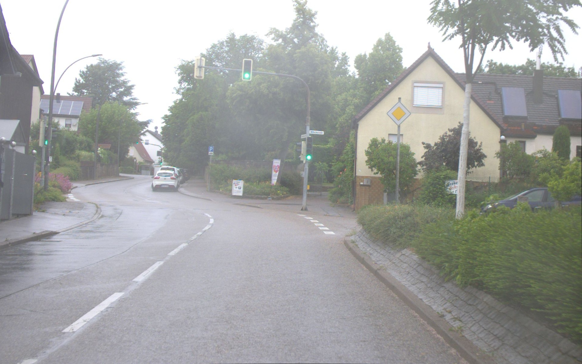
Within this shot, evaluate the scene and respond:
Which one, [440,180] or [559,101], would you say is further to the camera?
[559,101]

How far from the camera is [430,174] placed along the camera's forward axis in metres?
49.3

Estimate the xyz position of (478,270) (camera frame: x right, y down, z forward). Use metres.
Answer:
(1.84, 0.89, 10.08)

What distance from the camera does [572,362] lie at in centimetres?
687

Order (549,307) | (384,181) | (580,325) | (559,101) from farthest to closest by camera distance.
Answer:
(559,101) > (384,181) > (549,307) > (580,325)

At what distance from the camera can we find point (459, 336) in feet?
29.2

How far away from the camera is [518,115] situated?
2141 inches

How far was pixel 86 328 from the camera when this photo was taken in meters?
9.83

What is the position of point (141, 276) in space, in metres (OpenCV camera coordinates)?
(-2.06, 1.37, 14.49)

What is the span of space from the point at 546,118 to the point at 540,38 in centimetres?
4053

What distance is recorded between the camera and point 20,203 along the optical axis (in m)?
26.5

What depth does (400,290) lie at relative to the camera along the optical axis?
12928 millimetres

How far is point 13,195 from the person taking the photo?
83.8ft

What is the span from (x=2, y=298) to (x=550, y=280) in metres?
6.69

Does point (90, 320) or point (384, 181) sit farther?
point (384, 181)

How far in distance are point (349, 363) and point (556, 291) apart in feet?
6.16

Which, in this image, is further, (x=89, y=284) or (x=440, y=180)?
(x=440, y=180)

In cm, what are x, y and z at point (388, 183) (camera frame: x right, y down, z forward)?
(472, 27, 4941)

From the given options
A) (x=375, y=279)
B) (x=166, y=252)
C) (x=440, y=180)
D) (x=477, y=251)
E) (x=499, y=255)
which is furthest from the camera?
(x=440, y=180)

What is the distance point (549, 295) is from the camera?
734cm

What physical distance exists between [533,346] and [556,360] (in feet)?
2.00

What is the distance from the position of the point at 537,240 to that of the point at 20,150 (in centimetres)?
2008

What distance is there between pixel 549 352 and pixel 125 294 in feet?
20.6
